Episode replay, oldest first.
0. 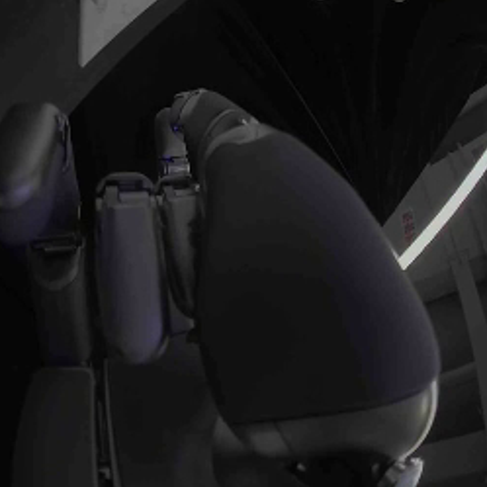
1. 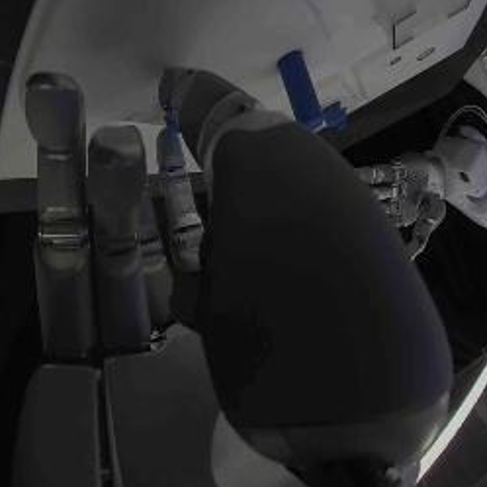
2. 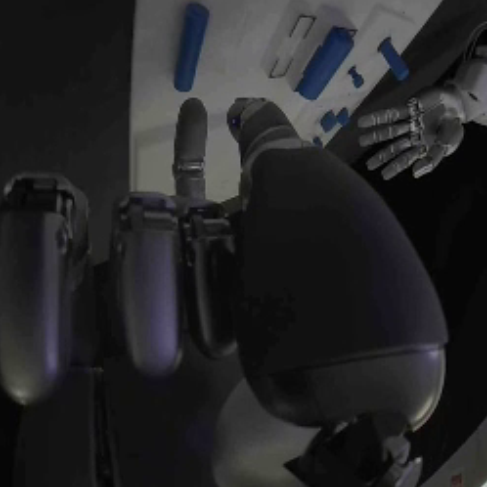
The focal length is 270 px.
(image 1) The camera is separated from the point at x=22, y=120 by 10.0 cm.
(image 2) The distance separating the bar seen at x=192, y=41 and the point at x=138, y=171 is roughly 12.8 cm.
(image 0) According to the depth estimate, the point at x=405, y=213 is 336.3 cm from the camera.
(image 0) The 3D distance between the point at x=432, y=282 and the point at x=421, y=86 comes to 258.4 cm.
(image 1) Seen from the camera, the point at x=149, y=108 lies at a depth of 12.8 cm.
